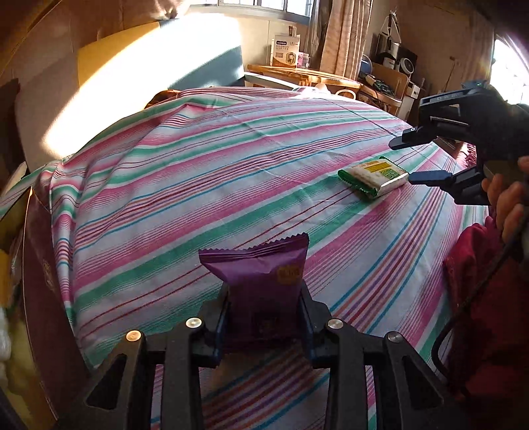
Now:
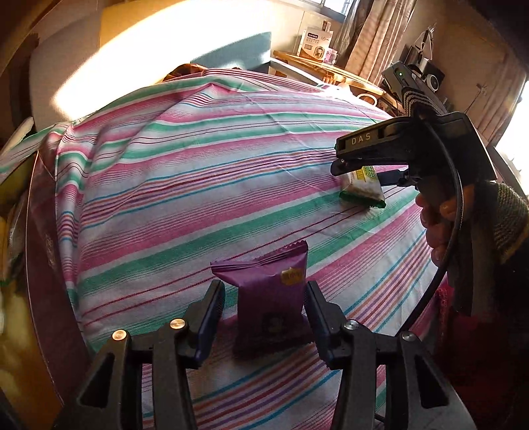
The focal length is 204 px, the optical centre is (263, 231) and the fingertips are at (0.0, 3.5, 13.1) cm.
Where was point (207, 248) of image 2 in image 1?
[190, 252]
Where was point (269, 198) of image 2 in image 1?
[248, 198]
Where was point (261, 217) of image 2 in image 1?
[241, 216]
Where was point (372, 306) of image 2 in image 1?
[373, 288]
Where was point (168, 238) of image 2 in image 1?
[153, 248]
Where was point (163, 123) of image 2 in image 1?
[144, 148]
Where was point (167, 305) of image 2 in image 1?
[154, 311]
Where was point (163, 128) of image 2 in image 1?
[144, 152]
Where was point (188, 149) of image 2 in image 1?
[168, 167]
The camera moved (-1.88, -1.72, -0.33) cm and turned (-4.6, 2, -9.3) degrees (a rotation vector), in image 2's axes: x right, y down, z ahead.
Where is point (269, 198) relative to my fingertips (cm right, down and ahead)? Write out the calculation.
In image 1: (248, 198)
Lens distortion: small
With the camera's turn undone = (248, 198) rotated by (4.6, -2, 9.3) degrees = (248, 178)
Shift in x = 248 − 269 = -21 px
Pixels from centre = 248 − 263 = -15 px
Depth = (focal length × move right − pixels from centre × move ahead) ÷ shift = (204 × (-1.88) − (-15) × (-0.33)) ÷ (-21) = (-383.52 − 4.95) ÷ (-21) = -388.47 ÷ (-21) = 18.5 cm
Right of the camera = (x − centre x) × depth ÷ focal length = (269 − 263) × 18.5 ÷ 204 = 0.5 cm
Down from the camera = (y − centre y) × depth ÷ focal length = (198 − 231) × 18.5 ÷ 204 = -3.0 cm
Offset = (right, down, depth) − fingertips = (0.5, -3.0, 18.5) − (0.0, 3.5, 13.1) = (0.5, -6.5, 5.4) cm
Between the fingers? no
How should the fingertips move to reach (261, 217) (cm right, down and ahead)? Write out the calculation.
In image 1: (241, 216)
Lens distortion: small
With the camera's turn undone = (241, 216) rotated by (4.6, -2, 9.3) degrees = (238, 195)
Shift in x = 238 − 261 = -23 px
Pixels from centre = 238 − 263 = -25 px
Depth = (focal length × move right − pixels from centre × move ahead) ÷ shift = (204 × (-1.88) − (-25) × (-0.33)) ÷ (-23) = (-383.52 − 8.25) ÷ (-23) = -391.77 ÷ (-23) = 17.0 cm
Right of the camera = (x − centre x) × depth ÷ focal length = (261 − 263) × 17.0 ÷ 204 = -0.2 cm
Down from the camera = (y − centre y) × depth ÷ focal length = (217 − 231) × 17.0 ÷ 204 = -1.2 cm
Offset = (right, down, depth) − fingertips = (-0.2, -1.2, 17.0) − (0.0, 3.5, 13.1) = (-0.2, -4.7, 3.9) cm
Between the fingers? no
